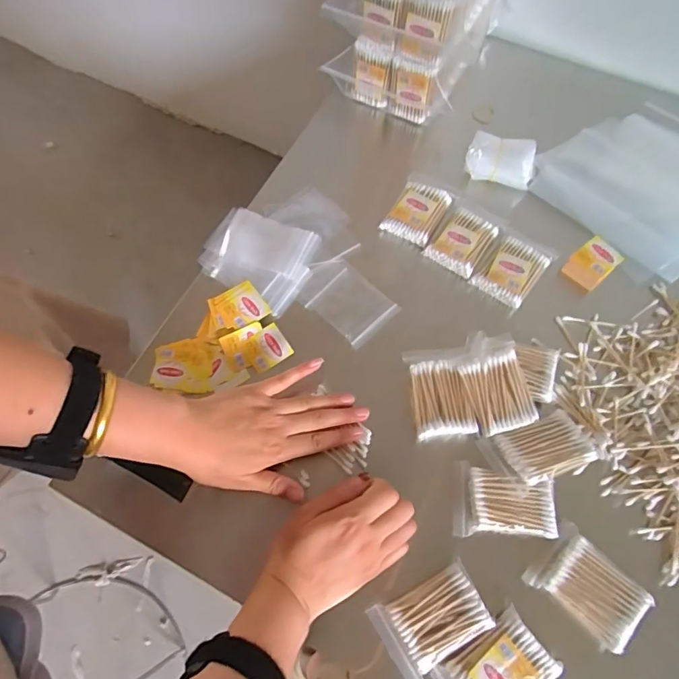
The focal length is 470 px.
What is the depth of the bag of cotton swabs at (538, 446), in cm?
44.2
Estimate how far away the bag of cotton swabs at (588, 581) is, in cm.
40.6
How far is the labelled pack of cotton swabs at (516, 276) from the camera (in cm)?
52.5
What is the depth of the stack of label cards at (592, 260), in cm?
52.5
